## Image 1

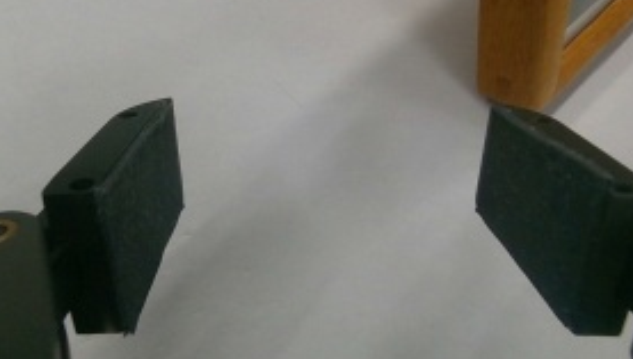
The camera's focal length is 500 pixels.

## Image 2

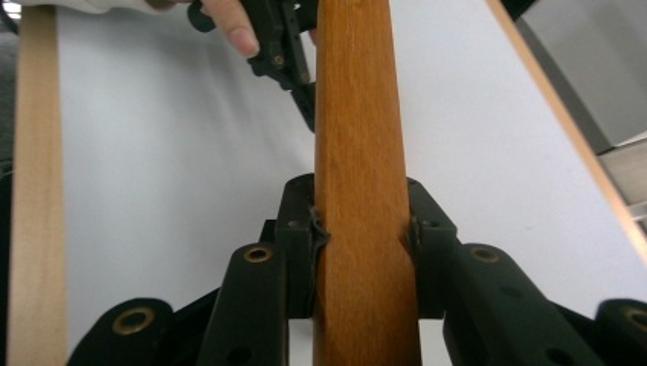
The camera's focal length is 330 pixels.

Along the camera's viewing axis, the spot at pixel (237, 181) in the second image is 0.25 metres out.
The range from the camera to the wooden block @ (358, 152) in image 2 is 0.09 metres.
